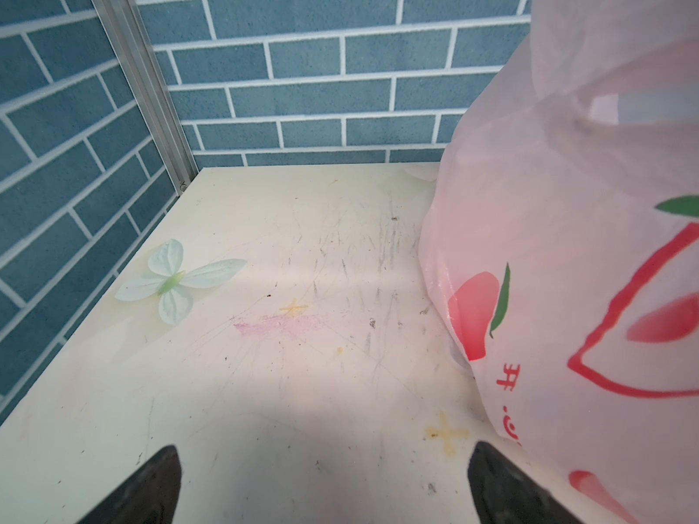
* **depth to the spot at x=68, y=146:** 28.6 centimetres
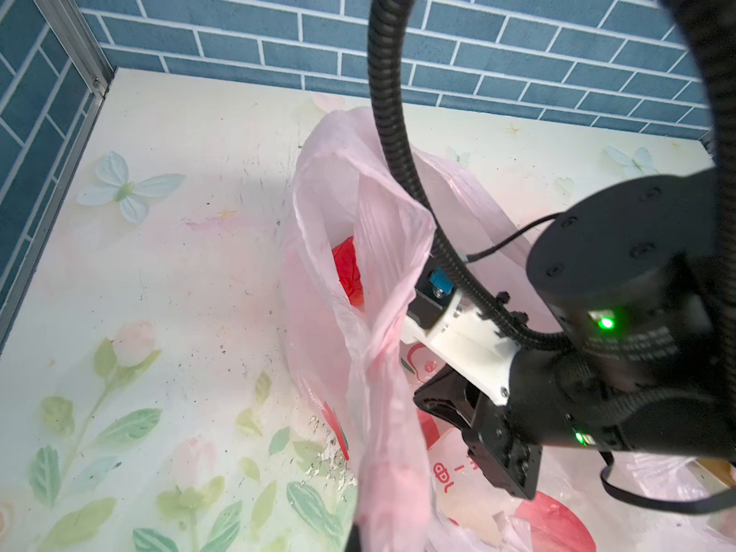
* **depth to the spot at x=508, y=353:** 16.9 centimetres
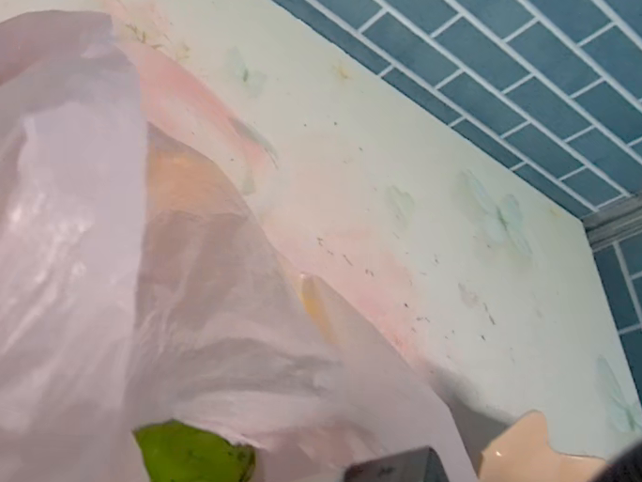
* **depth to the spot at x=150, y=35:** 47.0 centimetres
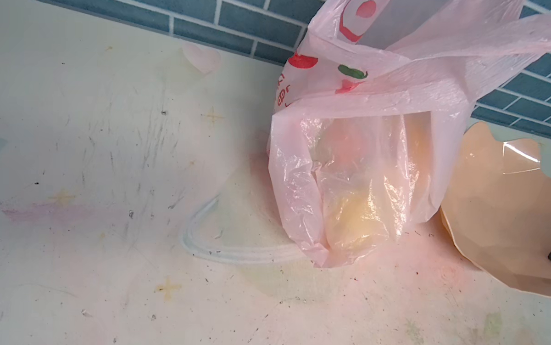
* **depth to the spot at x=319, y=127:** 32.9 centimetres
